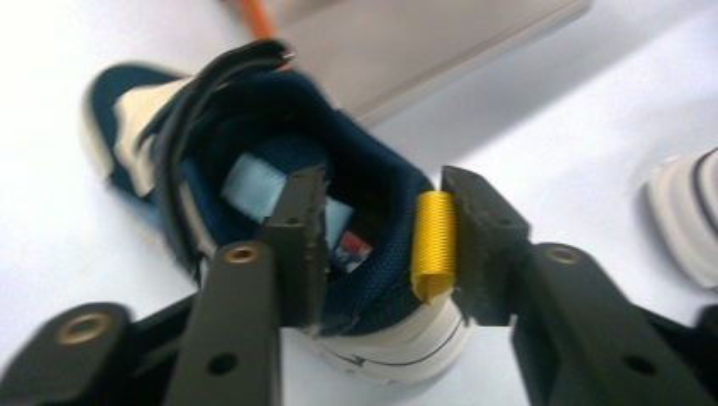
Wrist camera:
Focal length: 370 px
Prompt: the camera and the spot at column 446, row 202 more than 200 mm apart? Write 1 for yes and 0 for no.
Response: 0

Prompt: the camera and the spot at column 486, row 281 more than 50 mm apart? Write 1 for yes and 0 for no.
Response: 1

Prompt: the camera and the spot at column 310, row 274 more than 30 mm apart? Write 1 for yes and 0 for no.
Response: 1

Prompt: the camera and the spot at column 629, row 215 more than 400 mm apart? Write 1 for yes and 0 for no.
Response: 0

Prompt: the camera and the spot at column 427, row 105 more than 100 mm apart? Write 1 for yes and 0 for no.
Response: 1

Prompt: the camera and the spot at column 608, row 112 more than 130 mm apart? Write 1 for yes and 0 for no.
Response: 1

